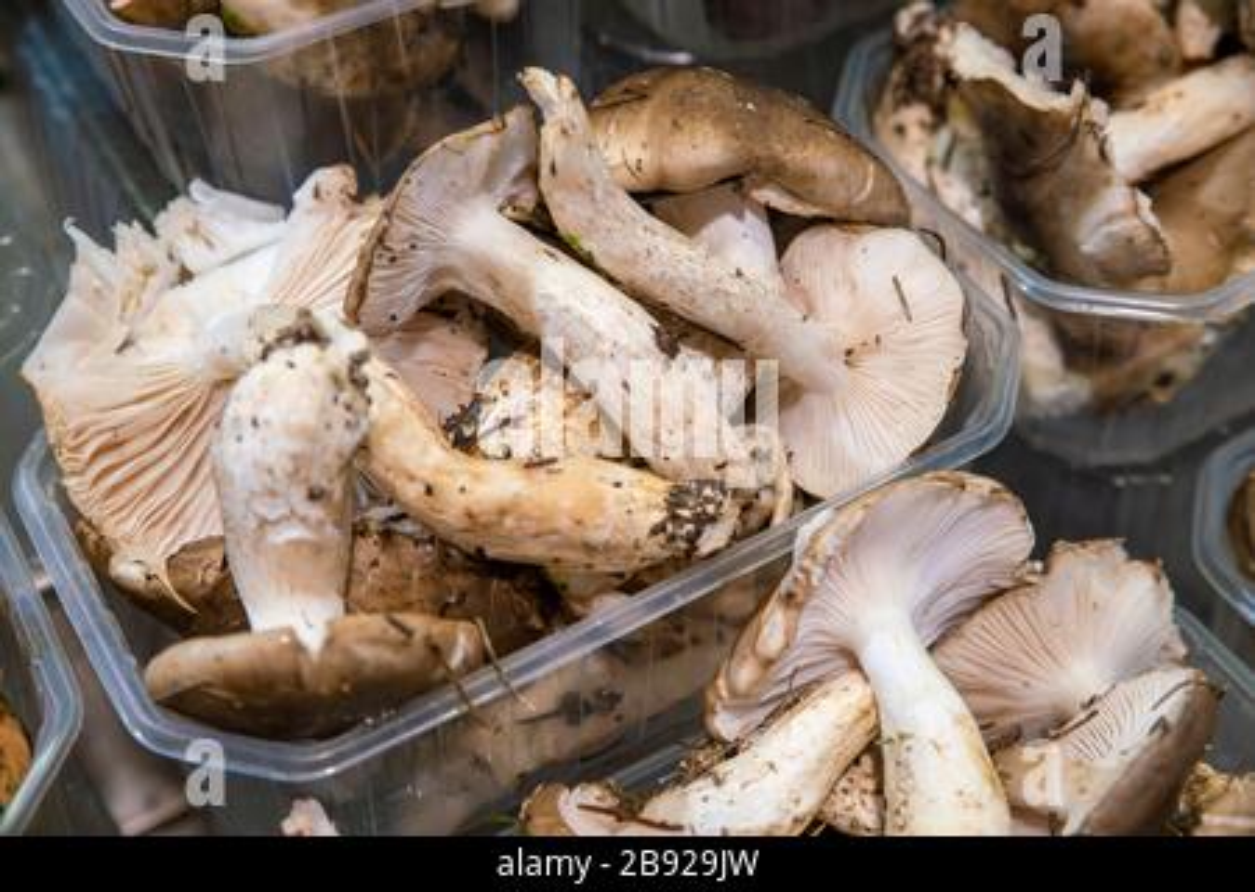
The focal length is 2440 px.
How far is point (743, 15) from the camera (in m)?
0.612
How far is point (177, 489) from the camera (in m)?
0.479
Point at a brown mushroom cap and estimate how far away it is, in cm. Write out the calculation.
Position in the image: (308, 678)
Edges: (151, 695), (483, 653)
Span in the image = sqrt((483 - 151)^2 + (695 - 653)^2) = 335 px
Real span: about 5.8 cm
Depth = focal length * real span / span in the image = 2440 * 5.8 / 335 = 42.2 cm
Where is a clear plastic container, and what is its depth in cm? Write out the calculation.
Position in the image: (492, 703)
Edges: (149, 745), (1002, 436)
Span in the image = sqrt((1002 - 149)^2 + (745 - 436)^2) = 907 px
Real span: about 17.5 cm
Depth = focal length * real span / span in the image = 2440 * 17.5 / 907 = 47.1 cm
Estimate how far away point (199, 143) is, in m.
0.547
